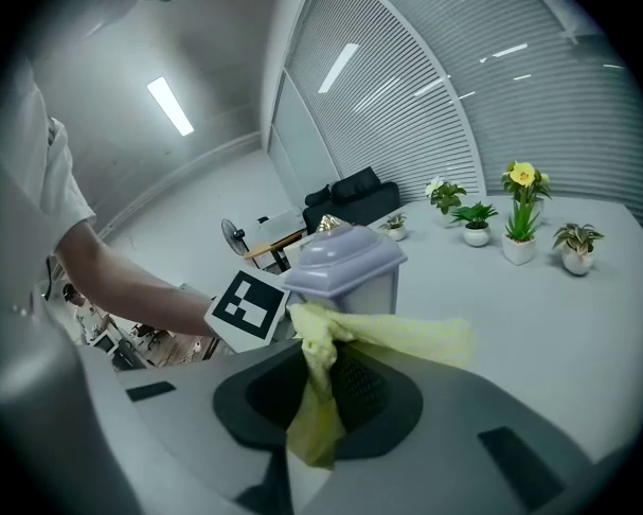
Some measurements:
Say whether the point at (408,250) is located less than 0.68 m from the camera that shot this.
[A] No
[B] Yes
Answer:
B
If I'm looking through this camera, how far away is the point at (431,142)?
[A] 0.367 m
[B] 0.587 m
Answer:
B
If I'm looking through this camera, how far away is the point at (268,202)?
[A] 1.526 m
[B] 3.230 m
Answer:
B
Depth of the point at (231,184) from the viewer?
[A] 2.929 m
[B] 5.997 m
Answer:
A
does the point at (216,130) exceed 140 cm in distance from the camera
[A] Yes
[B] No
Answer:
A
